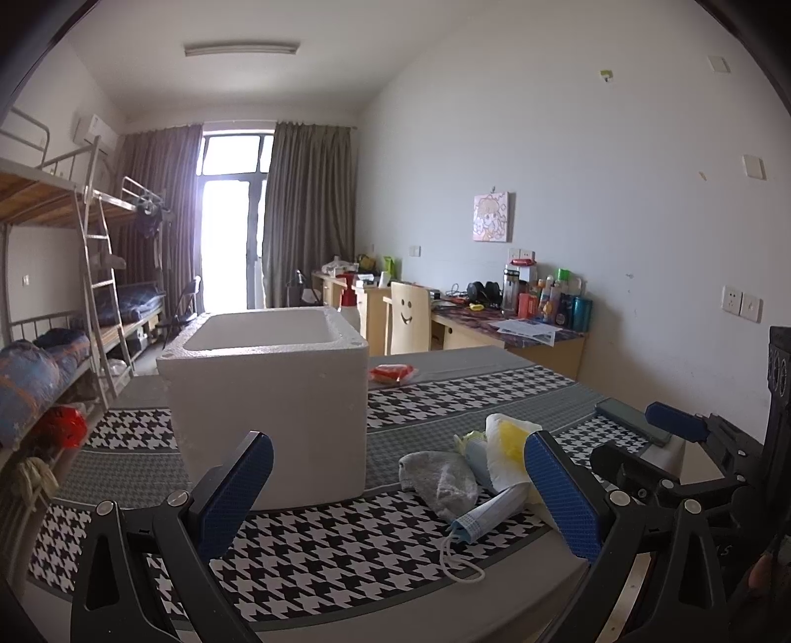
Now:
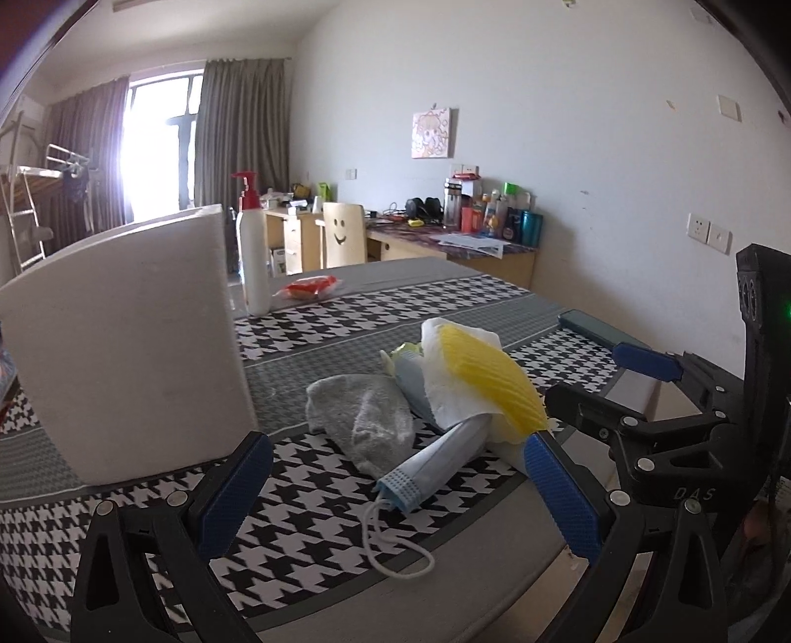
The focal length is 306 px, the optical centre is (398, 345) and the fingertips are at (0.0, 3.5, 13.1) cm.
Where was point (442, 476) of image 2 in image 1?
[494, 520]
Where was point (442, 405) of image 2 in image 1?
[497, 476]
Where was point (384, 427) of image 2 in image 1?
[458, 488]
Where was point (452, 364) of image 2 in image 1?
[506, 449]
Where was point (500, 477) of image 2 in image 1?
[533, 527]
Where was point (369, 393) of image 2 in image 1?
[447, 465]
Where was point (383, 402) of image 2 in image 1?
[457, 472]
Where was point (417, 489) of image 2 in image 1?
[479, 526]
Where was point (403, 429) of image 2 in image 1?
[470, 491]
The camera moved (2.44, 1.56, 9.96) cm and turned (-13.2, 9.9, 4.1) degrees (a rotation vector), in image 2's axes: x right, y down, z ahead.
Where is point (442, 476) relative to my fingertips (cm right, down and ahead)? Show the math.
Same point in image 1: (494, 520)
Lens distortion: too large to triangulate
Estimated depth ~ 15.7 cm
Right of the camera ~ 2.4 cm
Down from the camera ~ 7.3 cm
From the fingertips = (right, down, depth) - fingertips = (2.4, 7.3, 15.7) - (0.0, 3.5, 13.1) = (2.4, 3.8, 2.6) cm
If I closed now, would that point be between the fingertips? no
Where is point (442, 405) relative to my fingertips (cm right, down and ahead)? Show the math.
Same point in image 1: (497, 476)
Lens distortion: too large to triangulate
Estimated depth ~ 18.7 cm
Right of the camera ~ 2.8 cm
Down from the camera ~ 3.8 cm
From the fingertips = (right, down, depth) - fingertips = (2.8, 3.8, 18.7) - (0.0, 3.5, 13.1) = (2.8, 0.3, 5.6) cm
If I closed now, would that point be between the fingertips? no
